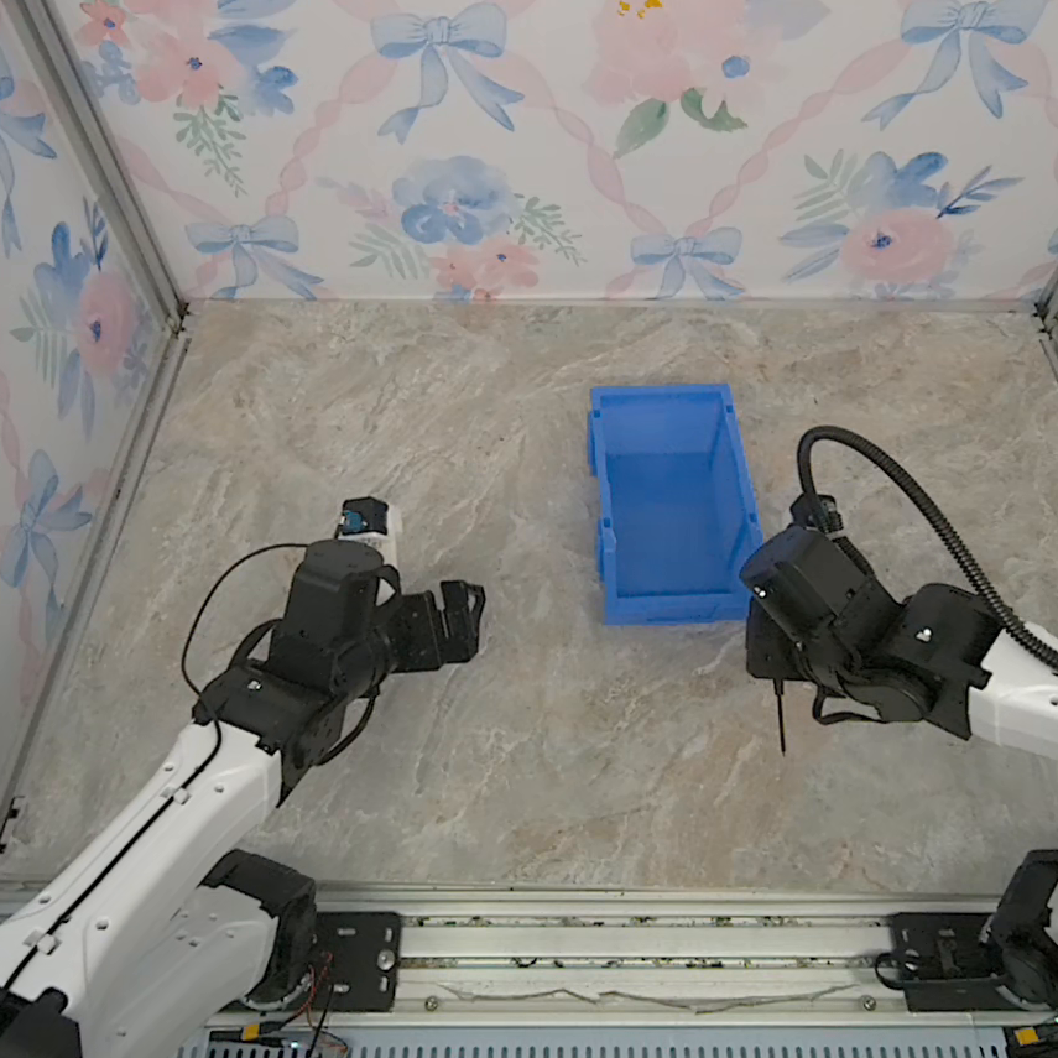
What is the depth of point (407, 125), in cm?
105.7
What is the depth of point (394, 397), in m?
1.132
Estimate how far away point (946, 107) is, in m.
1.031
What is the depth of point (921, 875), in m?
0.802
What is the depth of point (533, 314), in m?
1.216
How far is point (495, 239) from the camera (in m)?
1.180
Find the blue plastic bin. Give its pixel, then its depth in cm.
(676, 514), 104.7 cm
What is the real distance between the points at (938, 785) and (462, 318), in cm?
75.7
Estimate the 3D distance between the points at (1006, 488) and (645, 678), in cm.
47.8
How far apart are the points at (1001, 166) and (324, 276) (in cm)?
85.8
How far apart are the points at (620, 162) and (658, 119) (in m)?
0.070
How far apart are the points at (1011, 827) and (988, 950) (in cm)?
11.5
